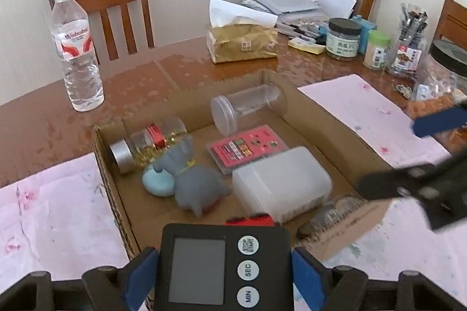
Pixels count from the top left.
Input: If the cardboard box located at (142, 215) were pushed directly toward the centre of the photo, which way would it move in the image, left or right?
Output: right
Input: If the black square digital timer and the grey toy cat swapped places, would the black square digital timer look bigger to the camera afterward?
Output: no
